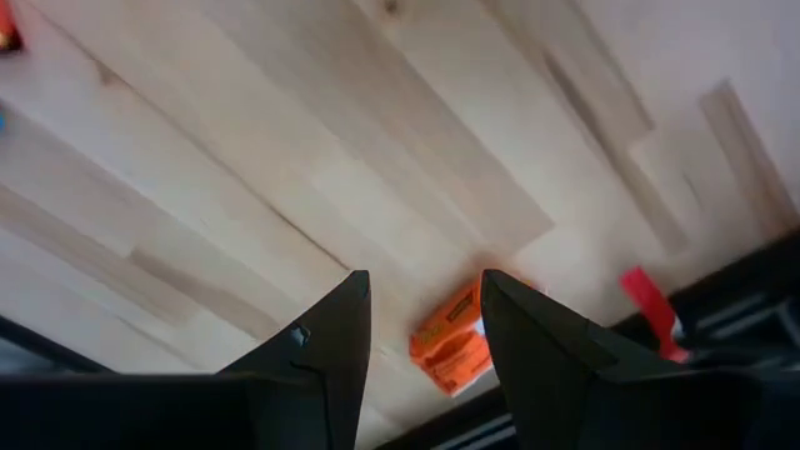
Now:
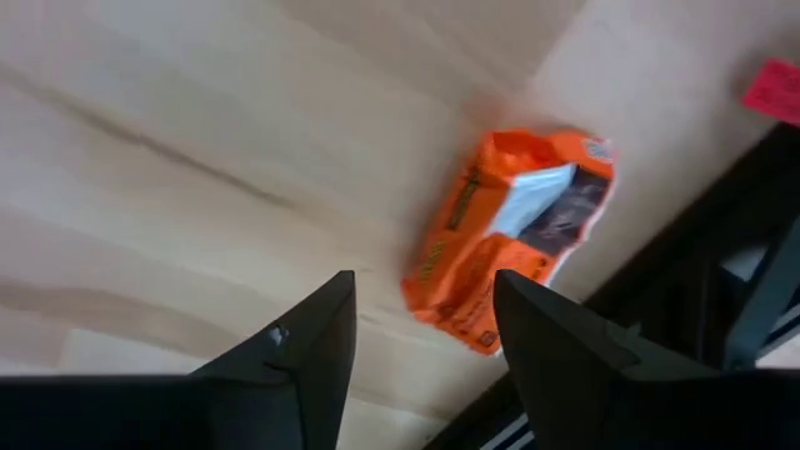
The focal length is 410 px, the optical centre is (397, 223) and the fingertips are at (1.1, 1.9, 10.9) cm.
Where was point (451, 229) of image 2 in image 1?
[449, 320]
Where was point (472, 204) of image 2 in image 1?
[464, 311]
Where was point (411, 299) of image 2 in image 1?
[412, 349]
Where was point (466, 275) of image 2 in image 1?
[449, 346]
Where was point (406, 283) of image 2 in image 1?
[412, 338]
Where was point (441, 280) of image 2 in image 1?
[435, 345]
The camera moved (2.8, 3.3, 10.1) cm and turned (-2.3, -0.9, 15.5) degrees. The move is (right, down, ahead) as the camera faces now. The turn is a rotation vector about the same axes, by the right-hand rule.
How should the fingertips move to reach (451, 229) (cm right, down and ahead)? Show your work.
Same point in image 1: (449, 320)
Lens distortion: small
Corrected for the turn = (449, 320) rotated by (2.3, 0.9, -15.5) degrees = (477, 285)
Shift in y = 285 − 229 = 56 px
Pixels from centre = 285 − 223 = 62 px
Depth = (focal length × move down − pixels from centre × move ahead) ÷ shift = (410 × 3.3 − 62 × 10.1) ÷ 56 = (1353 − 626.2) ÷ 56 = 726.8 ÷ 56 = 13.0 cm
Right of the camera = (x − centre x) × depth ÷ focal length = (451 − 397) × 13.0 ÷ 410 = 1.7 cm
Down from the camera = (y − centre y) × depth ÷ focal length = (229 − 223) × 13.0 ÷ 410 = 0.2 cm
From the fingertips = (right, down, depth) − fingertips = (1.7, 0.2, 13.0) − (1.1, 1.9, 10.9) = (0.6, -1.7, 2.1) cm
Is that point where the fingertips would close? no
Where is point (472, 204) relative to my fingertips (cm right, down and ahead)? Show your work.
Same point in image 1: (464, 311)
Lens distortion: small
Corrected for the turn = (464, 311) rotated by (2.3, 0.9, -15.5) degrees = (489, 273)
Shift in y = 273 − 204 = 69 px
Pixels from centre = 273 − 223 = 50 px
Depth = (focal length × move down − pixels from centre × move ahead) ÷ shift = (410 × 3.3 − 50 × 10.1) ÷ 69 = (1353 − 505) ÷ 69 = 848 ÷ 69 = 12.3 cm
Right of the camera = (x − centre x) × depth ÷ focal length = (472 − 397) × 12.3 ÷ 410 = 2.2 cm
Down from the camera = (y − centre y) × depth ÷ focal length = (204 − 223) × 12.3 ÷ 410 = -0.6 cm
From the fingertips = (right, down, depth) − fingertips = (2.2, -0.6, 12.3) − (1.1, 1.9, 10.9) = (1.1, -2.5, 1.4) cm
Is that point where the fingertips would close? no
